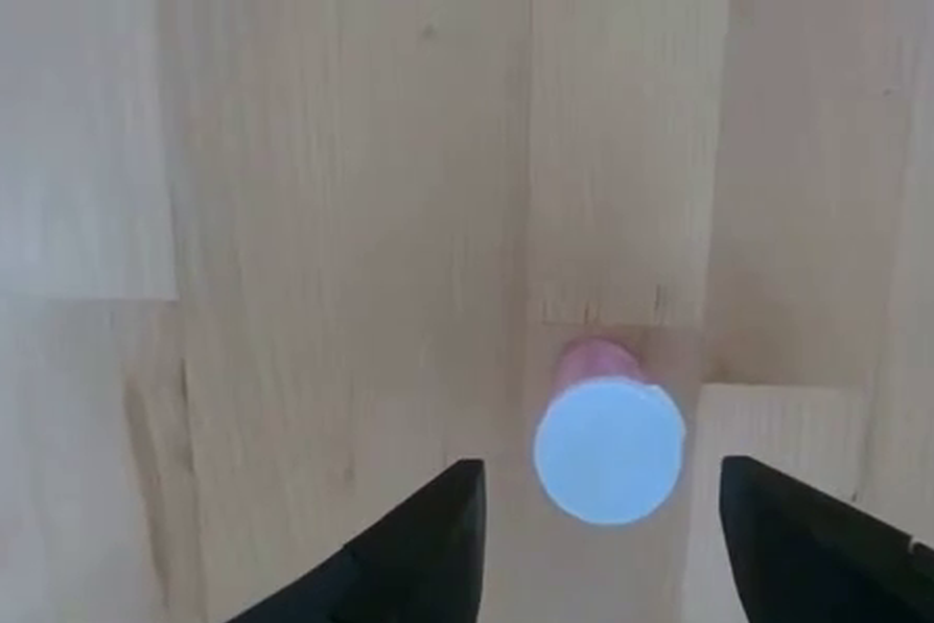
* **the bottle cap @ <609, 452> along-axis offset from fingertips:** 0.013 meters
